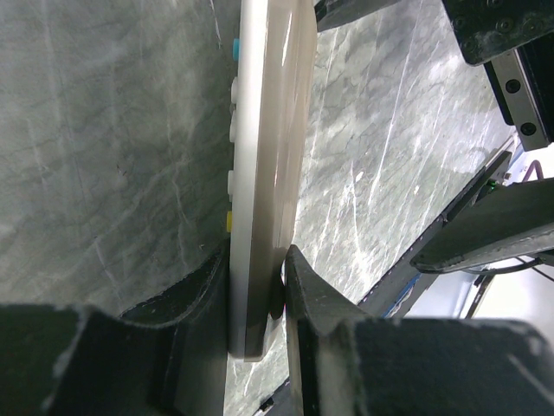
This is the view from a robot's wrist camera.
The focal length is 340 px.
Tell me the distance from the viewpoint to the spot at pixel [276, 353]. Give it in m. 0.231 meters
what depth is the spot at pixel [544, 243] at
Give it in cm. 10.5 centimeters
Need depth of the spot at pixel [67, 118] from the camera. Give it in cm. 9.4 centimeters
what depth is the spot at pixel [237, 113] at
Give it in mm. 92 millimeters
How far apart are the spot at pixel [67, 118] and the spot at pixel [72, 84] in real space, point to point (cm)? 0.9 centimeters
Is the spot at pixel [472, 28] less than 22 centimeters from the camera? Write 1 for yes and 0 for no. 1
